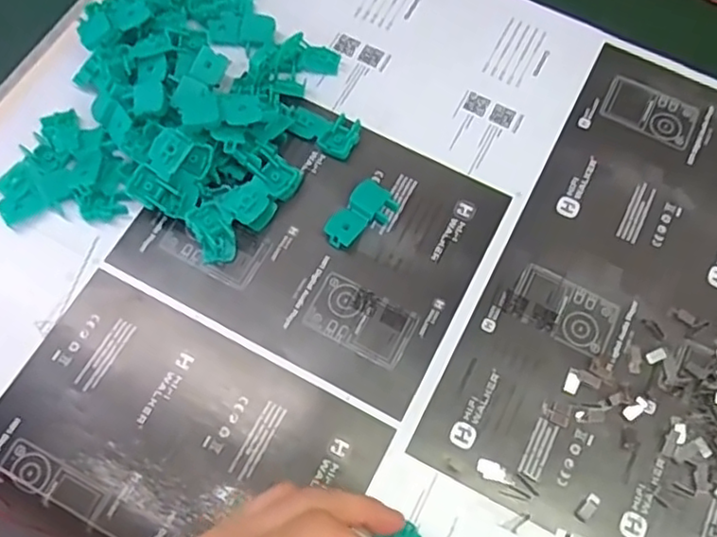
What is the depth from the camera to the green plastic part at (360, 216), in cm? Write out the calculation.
Edges: (385, 188), (336, 248)
True size parallel to the image plane ≈ 4.4 cm
Size in the image = sqrt((385 - 336)^2 + (248 - 188)^2) = 77 px
Focal length ≈ 650 px
Distance from the camera = focal length * true size / size in the image = 650 * 4.4 / 77 = 37.1 cm
